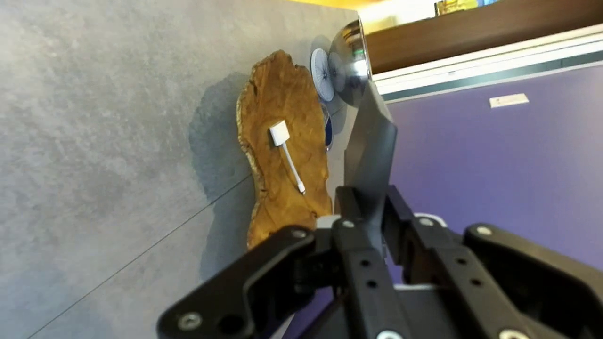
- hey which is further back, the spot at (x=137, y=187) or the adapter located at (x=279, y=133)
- the adapter located at (x=279, y=133)
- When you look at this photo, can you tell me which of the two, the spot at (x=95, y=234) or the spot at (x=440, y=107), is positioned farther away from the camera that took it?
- the spot at (x=440, y=107)
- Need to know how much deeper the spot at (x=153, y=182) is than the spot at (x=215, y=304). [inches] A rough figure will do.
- 8 inches
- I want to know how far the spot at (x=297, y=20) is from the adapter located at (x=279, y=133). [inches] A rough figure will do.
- 10 inches
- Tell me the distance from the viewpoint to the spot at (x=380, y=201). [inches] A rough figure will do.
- 6 inches
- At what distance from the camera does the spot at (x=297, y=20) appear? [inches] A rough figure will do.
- 23 inches
